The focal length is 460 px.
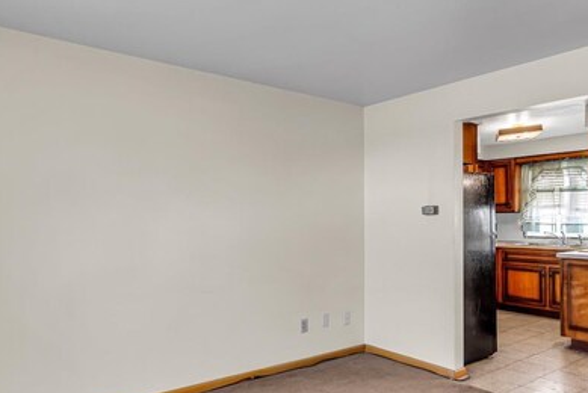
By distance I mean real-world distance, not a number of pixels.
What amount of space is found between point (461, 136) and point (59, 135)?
313 centimetres

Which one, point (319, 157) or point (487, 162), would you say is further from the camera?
point (487, 162)

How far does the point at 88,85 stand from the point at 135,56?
0.41 metres

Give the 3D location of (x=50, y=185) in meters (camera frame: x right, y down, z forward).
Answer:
(-1.55, -0.07, 2.93)

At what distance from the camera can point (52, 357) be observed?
2853 mm

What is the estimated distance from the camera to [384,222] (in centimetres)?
455

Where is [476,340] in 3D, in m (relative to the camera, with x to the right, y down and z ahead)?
(1.70, 1.35, 4.28)

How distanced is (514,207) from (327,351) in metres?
4.18

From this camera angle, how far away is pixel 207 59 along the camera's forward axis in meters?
3.39

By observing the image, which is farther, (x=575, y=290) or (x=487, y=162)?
(x=487, y=162)

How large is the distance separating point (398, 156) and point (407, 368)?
1.96 metres

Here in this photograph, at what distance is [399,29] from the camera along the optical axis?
2883 mm

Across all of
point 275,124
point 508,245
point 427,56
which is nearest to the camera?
point 427,56

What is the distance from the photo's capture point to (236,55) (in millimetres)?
3309

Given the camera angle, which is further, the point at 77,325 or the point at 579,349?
the point at 579,349

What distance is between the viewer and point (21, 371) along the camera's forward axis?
2.75 meters

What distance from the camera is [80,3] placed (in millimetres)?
2527

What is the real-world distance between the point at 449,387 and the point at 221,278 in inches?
79.2

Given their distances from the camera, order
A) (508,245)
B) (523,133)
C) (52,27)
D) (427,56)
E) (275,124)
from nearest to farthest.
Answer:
(52,27) → (427,56) → (275,124) → (523,133) → (508,245)

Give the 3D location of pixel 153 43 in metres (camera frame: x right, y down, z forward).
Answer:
(-0.92, -1.00, 3.08)

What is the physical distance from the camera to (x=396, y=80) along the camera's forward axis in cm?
392

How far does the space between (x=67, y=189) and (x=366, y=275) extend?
2.91 m

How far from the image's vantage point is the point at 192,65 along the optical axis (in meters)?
3.52
